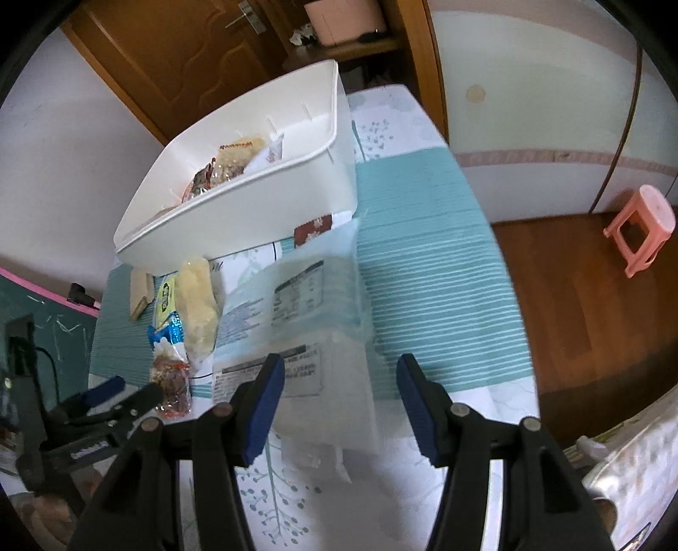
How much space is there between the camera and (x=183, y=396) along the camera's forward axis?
19.6cm

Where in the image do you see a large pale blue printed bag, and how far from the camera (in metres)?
(297,305), 0.142 metres

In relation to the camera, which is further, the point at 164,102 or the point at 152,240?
the point at 164,102

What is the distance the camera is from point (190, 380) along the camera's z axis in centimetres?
21.5

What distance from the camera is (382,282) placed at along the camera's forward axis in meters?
0.191

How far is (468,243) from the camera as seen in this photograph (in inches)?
7.09

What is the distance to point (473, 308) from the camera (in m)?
0.161

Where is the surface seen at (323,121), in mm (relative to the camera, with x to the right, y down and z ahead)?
(-24, -250, 321)

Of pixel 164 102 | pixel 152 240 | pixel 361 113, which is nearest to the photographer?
pixel 152 240

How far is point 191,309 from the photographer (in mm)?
201

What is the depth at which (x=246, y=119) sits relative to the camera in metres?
0.319

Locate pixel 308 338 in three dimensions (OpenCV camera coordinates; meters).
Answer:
(-0.015, 0.023, 0.127)

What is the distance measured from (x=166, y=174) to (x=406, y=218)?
1.269ft

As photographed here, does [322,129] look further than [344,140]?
Yes

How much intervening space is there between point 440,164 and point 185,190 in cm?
40.0

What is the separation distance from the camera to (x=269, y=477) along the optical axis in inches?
6.16

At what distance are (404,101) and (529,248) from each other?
0.823m

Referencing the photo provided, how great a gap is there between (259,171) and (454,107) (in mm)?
583
